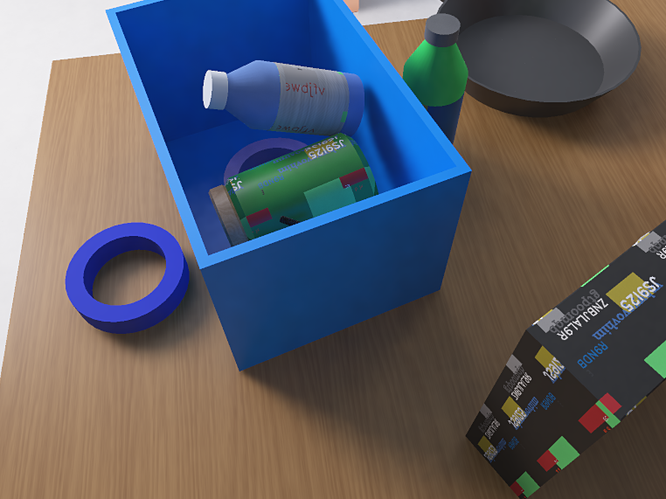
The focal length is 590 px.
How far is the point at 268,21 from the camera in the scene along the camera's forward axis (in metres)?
0.602

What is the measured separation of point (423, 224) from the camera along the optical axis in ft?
1.482

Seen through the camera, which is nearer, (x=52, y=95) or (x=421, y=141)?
(x=421, y=141)

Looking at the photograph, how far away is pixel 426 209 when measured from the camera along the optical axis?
0.436 m

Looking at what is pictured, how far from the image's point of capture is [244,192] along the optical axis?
0.475m

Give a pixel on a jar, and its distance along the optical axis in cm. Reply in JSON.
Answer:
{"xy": [294, 188], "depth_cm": 47.6}

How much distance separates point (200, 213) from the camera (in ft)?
2.012

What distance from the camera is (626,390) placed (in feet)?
0.990

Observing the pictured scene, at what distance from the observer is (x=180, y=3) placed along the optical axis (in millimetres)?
548

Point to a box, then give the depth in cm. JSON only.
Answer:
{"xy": [586, 363], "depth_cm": 31.0}

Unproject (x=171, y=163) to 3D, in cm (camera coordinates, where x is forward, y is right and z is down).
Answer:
(42.9, -11.6, -6.2)

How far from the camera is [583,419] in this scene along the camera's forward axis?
0.321m

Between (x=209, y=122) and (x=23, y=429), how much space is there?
1.190ft

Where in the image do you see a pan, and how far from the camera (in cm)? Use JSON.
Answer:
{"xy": [539, 45], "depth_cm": 75.2}

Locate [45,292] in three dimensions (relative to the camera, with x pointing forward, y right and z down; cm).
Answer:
(56.8, -27.5, 4.1)

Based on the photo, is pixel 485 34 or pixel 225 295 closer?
pixel 225 295

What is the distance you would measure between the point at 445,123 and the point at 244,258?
284mm

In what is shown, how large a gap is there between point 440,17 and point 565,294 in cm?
27.8

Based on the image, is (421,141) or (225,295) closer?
(225,295)

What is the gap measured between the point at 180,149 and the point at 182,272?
0.582 feet
